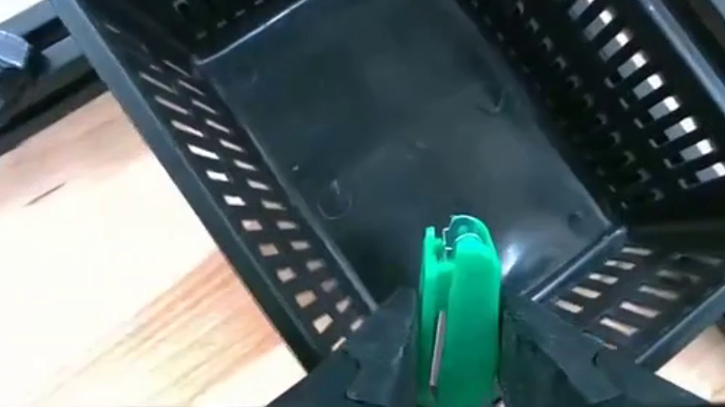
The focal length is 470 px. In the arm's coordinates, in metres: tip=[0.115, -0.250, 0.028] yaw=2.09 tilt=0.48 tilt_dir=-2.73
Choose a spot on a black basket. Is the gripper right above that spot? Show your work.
Black basket: at (363, 98)
Going straight down, the gripper lands at: (458, 305)
Gap right in the picture ≈ -0.025 m
Gap up in the picture ≈ 0.064 m
Picture right, in the arm's axes = (cos(yaw), sin(yaw)) = (cos(2.09), sin(2.09)) = (-0.496, 0.868)
Picture up, in the arm's axes = (-sin(yaw), cos(yaw)) = (-0.868, -0.496)
Move = gap right × picture right + gap up × picture up = -0.025 × (-0.496, 0.868) + 0.064 × (-0.868, -0.496) = (-0.043, -0.053) m
New position = tip + move = (0.115, -0.250) + (-0.043, -0.053) = (0.072, -0.303) m
Length of the move = √((-0.043)² + (-0.053)²) = 0.068 m
Lined up (within 0.02 m)? 0.068 ≥ 0.02, so no
